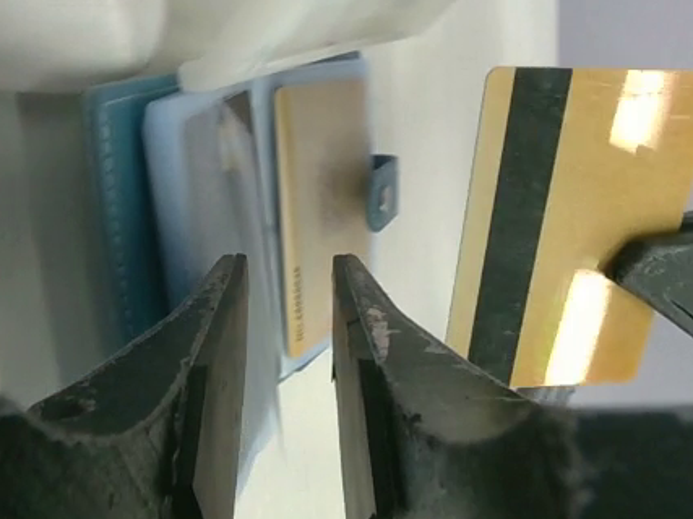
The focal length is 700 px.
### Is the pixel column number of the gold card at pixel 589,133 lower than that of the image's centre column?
No.

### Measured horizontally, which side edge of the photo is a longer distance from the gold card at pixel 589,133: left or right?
Left.

